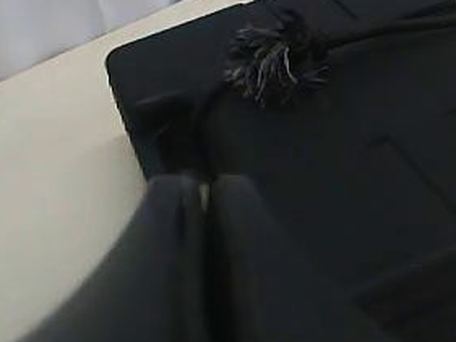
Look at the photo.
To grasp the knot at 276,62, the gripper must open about 5.9 cm.
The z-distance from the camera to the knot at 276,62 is 43.0 cm.
